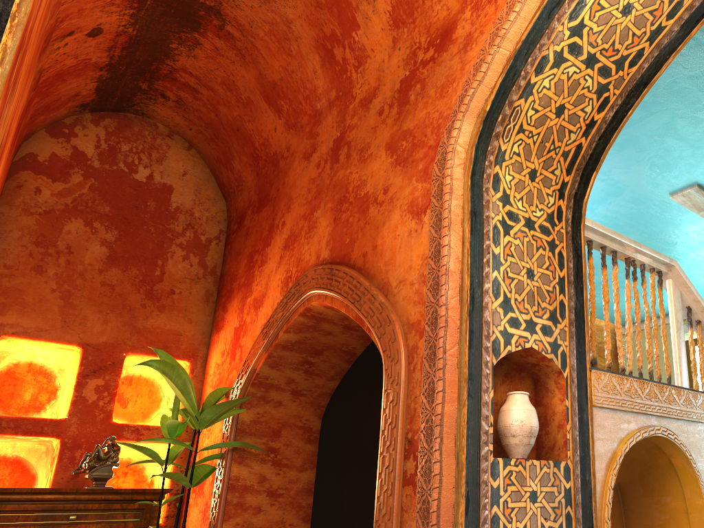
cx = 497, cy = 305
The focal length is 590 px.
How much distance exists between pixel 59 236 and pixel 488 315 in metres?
4.95

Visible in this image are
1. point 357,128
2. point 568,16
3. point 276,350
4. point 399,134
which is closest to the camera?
point 568,16

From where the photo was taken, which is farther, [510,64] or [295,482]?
[295,482]

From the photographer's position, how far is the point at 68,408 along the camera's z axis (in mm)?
5565

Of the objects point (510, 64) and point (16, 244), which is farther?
point (16, 244)

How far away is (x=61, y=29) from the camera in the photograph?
4.49 meters

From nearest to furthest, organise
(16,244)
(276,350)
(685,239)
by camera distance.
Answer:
1. (276,350)
2. (16,244)
3. (685,239)

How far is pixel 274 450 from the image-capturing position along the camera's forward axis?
5491 millimetres

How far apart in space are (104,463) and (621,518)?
182 inches

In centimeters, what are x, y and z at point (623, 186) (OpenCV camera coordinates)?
(143, -133, 653)

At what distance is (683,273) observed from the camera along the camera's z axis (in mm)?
5111

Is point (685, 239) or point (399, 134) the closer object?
point (399, 134)

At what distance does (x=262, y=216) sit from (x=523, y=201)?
3.43m

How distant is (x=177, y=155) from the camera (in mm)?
6732

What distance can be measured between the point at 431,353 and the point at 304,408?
2931 millimetres

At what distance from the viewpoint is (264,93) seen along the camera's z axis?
573cm

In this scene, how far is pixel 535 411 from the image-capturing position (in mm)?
3449

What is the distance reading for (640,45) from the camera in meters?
3.78

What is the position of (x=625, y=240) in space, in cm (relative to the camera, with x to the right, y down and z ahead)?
(103, -51, 459)

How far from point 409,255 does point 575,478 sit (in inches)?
68.8

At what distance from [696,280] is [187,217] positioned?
730 cm

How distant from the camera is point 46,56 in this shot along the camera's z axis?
463cm

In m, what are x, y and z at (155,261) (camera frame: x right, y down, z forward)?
(-3.65, -0.48, 6.31)
